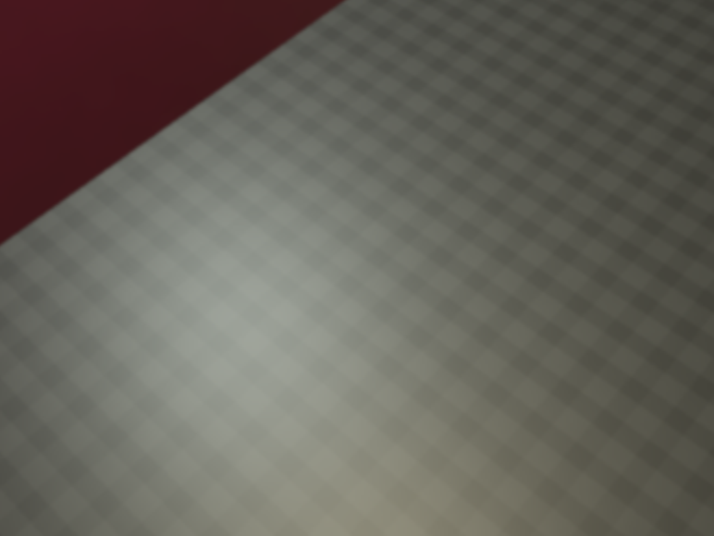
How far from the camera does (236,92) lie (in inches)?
21.66

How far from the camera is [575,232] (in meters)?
0.494

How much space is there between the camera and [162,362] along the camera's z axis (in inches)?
17.08

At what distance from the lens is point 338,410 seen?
1.386 ft

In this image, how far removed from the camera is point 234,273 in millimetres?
468
